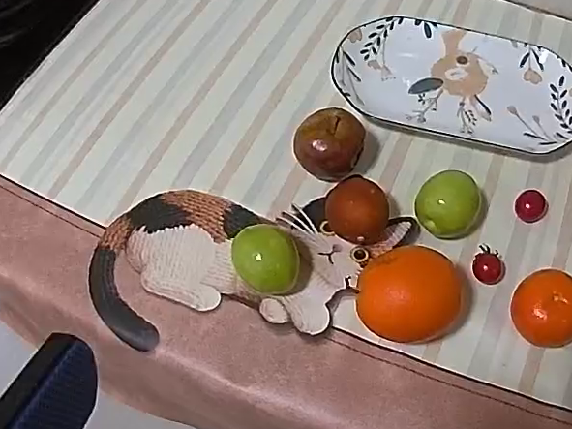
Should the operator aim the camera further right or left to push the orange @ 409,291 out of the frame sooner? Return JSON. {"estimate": "left"}
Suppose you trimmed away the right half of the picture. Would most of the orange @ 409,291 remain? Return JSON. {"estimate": "no"}
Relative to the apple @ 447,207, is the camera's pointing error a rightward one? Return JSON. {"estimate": "no"}
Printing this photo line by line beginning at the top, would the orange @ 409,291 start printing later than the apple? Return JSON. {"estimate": "yes"}
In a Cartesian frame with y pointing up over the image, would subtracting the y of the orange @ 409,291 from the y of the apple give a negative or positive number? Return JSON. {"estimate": "positive"}
